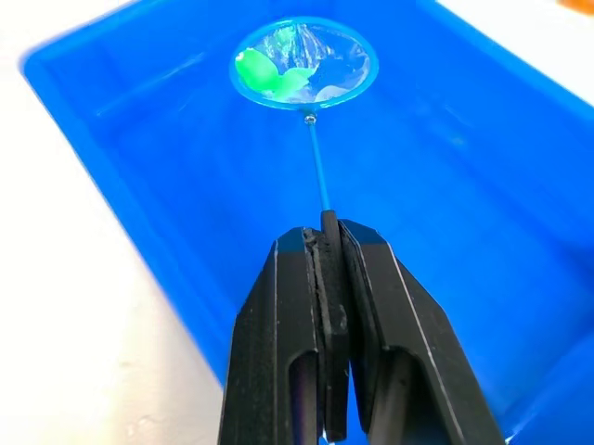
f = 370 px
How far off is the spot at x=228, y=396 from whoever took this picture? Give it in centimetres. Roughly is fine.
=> 5
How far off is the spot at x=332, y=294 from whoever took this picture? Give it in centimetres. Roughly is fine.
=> 7
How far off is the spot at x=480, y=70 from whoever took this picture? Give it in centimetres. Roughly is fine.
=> 19
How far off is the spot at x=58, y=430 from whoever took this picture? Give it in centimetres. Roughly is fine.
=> 17
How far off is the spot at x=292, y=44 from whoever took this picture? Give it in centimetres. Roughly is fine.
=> 18
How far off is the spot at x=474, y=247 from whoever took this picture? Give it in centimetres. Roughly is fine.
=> 20
